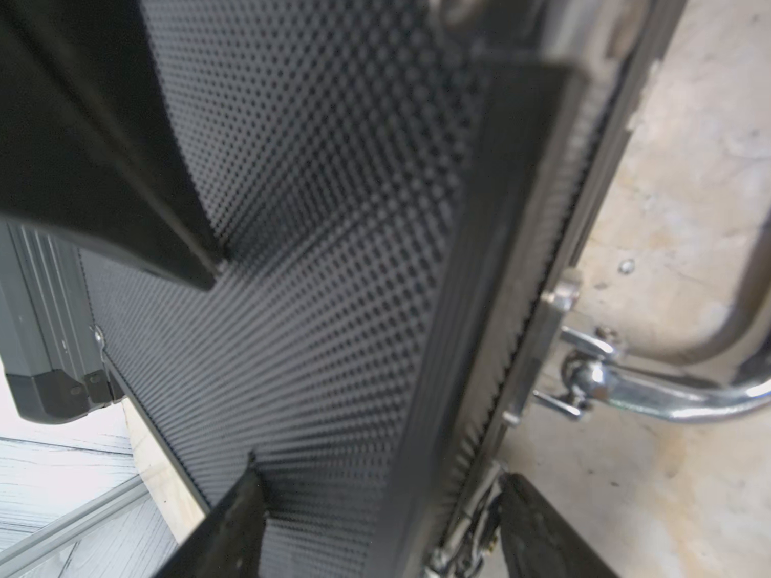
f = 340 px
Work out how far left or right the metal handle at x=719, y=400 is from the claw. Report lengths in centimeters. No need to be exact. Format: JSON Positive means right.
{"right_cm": 7}
